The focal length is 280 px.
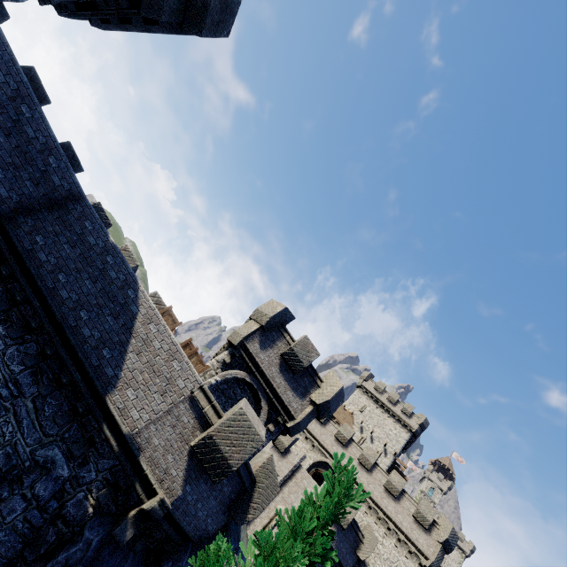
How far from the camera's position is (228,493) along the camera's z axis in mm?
9781

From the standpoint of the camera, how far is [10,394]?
8117 mm

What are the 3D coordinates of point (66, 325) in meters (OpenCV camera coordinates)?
(-6.76, 1.31, 8.85)

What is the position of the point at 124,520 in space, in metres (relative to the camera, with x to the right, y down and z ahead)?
(-4.30, 6.41, 7.66)

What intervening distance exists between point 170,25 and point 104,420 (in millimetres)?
14062

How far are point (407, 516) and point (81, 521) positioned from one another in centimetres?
2816

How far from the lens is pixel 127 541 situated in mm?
8000

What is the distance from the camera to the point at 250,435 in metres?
8.93

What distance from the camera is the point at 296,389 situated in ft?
49.1

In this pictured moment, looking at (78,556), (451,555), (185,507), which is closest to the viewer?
(78,556)

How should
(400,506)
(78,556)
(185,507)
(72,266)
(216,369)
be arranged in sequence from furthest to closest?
(400,506)
(216,369)
(72,266)
(185,507)
(78,556)

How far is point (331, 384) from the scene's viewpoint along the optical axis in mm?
15523

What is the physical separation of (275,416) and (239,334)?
181 inches

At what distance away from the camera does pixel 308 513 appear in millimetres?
5461

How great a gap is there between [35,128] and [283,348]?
44.1ft

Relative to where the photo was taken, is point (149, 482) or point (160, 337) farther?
point (160, 337)

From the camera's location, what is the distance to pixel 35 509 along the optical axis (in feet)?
23.6

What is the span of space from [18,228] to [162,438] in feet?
27.6

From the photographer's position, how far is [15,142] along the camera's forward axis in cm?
909

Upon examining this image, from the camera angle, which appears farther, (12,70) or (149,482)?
(12,70)

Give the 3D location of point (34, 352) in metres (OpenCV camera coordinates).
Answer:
(-7.63, 2.11, 8.70)

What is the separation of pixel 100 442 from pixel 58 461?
1.01m
